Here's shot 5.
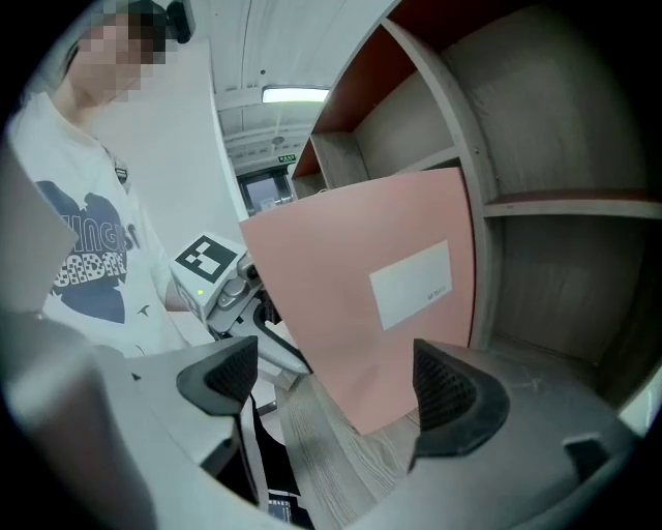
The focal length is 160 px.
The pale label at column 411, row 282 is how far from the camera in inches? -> That's 5.1 inches.
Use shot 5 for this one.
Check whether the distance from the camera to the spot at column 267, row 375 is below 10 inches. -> no
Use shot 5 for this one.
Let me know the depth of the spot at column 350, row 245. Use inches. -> Approximately 4.4 inches.
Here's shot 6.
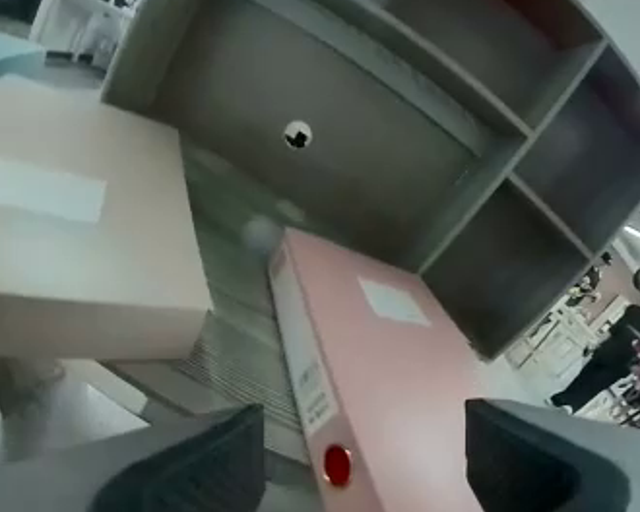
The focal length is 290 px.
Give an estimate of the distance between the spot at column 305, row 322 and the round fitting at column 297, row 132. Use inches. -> About 16.3 inches.
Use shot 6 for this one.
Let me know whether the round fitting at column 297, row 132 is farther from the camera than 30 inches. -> no
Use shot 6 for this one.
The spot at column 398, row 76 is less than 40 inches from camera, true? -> yes
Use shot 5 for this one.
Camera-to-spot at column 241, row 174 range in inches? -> Somewhere near 110.0 inches.
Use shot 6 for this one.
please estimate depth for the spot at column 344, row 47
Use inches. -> Its depth is about 17.6 inches.
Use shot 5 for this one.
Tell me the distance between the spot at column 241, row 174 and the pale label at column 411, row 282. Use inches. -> Close to 151.4 inches.
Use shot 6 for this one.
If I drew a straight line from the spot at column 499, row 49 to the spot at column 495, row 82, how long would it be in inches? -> Looks like 2.5 inches.
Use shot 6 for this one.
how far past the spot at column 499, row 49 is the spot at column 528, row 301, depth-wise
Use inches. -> Approximately 3.5 inches.
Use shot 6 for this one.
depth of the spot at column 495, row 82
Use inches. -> It's about 16.9 inches away.
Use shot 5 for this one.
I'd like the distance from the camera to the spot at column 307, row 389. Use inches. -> I'd estimate 10.9 inches.
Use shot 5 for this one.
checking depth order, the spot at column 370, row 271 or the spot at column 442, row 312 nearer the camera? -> The spot at column 370, row 271 is the nearer one.
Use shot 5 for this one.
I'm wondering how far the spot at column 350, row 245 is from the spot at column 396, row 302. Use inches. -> Somewhere around 2.6 inches.
